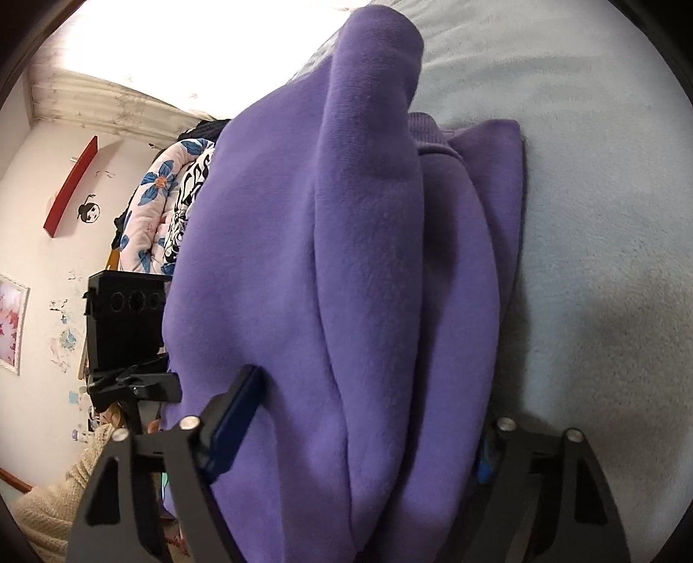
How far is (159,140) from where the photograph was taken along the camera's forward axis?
114.2cm

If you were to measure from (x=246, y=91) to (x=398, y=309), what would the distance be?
137.6 cm

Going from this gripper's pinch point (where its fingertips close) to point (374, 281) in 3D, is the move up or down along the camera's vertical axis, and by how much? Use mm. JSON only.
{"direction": "up", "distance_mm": 41}

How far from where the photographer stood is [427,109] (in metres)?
0.154

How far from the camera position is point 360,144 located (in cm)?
6.2

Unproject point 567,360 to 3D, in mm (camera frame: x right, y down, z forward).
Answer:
(76, 21, 66)

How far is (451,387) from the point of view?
0.231 feet

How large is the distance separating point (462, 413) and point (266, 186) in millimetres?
104

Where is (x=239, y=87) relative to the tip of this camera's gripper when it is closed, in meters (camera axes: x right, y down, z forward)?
(-0.506, -1.024, 0.736)

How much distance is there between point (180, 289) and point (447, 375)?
12.3 centimetres

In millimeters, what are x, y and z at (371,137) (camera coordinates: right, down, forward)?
(7, -44, 62)

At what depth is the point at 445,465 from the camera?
0.065 metres

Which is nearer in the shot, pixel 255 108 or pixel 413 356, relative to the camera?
pixel 413 356

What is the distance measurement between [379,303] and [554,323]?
67mm

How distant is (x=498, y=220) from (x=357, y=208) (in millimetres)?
67

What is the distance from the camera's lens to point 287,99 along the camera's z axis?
3.81 inches

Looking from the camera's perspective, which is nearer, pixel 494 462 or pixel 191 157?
pixel 494 462

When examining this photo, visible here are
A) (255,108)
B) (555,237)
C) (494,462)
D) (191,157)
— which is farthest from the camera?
(191,157)

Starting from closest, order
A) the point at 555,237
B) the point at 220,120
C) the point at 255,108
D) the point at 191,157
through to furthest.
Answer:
the point at 555,237
the point at 255,108
the point at 191,157
the point at 220,120

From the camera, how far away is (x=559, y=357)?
2.70 inches

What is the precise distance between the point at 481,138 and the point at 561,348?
0.340ft

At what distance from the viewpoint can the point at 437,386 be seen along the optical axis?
0.237 ft

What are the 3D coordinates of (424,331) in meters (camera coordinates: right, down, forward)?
(0.023, 0.010, 0.077)

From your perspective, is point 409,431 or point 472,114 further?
point 472,114

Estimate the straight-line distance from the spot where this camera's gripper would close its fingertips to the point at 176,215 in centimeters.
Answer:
65.0

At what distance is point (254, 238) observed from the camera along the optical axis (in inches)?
3.70

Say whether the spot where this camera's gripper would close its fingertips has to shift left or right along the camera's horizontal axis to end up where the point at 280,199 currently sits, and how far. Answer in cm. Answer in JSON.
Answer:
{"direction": "left", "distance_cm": 2.5}
